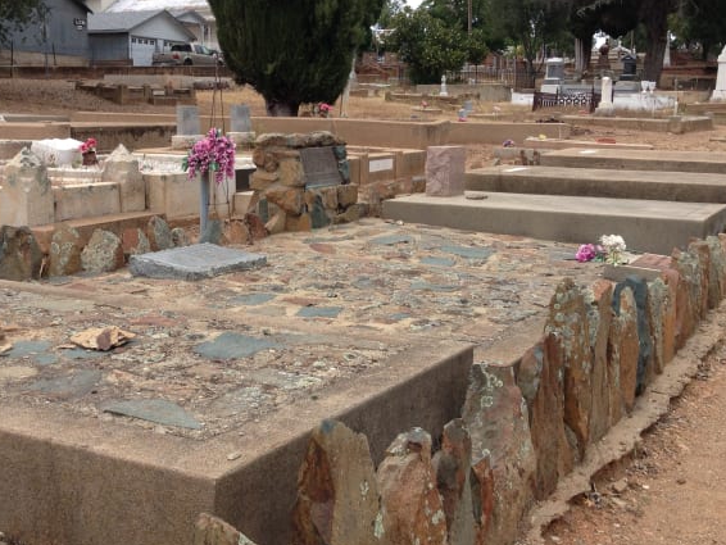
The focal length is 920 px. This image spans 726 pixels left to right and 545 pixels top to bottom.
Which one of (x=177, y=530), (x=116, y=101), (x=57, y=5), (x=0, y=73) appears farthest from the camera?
(x=57, y=5)

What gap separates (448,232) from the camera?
9.28m

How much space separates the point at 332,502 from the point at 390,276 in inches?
179

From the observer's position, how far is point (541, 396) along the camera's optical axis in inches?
153

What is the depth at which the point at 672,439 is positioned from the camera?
4.90 metres

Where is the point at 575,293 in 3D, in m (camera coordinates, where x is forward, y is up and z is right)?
(4.28, -0.09, 0.97)

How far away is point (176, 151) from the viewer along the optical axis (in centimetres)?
1388

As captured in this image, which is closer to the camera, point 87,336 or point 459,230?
point 87,336

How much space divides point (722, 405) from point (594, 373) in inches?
55.9

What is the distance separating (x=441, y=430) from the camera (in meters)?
3.76

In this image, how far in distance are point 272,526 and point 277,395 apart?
2.07ft

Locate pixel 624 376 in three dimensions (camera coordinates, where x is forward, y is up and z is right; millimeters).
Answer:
(4907, -539, 1356)

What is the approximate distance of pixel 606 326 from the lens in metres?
4.55

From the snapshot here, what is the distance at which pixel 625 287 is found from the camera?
5109mm

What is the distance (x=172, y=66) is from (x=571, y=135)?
2541cm

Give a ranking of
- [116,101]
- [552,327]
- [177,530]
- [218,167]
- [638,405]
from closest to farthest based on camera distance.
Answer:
[177,530], [552,327], [638,405], [218,167], [116,101]

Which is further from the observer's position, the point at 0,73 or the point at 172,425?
the point at 0,73

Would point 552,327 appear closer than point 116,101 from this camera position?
Yes

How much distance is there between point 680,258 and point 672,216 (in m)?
2.45

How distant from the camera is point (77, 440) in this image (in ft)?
8.94

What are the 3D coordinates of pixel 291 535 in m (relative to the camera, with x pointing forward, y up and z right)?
(2.54, -0.72, -0.20)

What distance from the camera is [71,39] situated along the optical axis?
47.1 m

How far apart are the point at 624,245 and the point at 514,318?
251 centimetres
